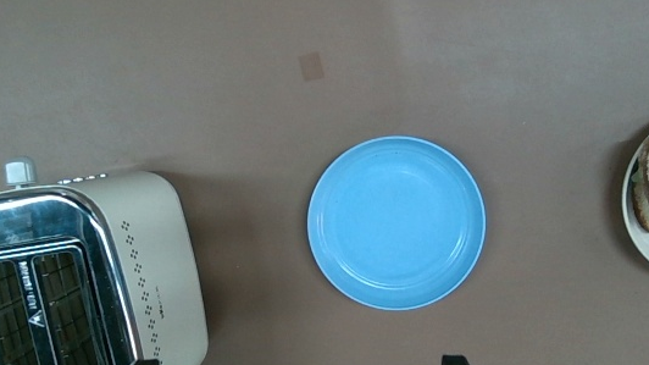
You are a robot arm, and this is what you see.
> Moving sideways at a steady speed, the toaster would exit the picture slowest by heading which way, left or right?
right
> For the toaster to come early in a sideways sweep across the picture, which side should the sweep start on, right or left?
left
